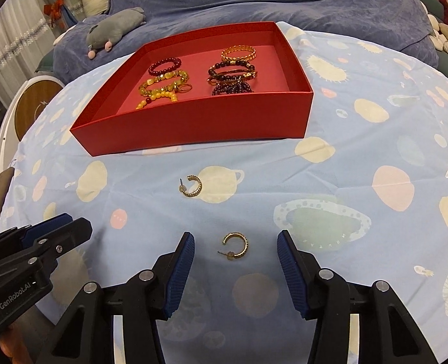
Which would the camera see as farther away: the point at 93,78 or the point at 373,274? point at 93,78
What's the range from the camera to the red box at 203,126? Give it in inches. 6.3
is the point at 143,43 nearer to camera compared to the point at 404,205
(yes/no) no
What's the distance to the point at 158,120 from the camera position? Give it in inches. 6.2
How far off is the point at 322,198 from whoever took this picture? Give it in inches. 5.2
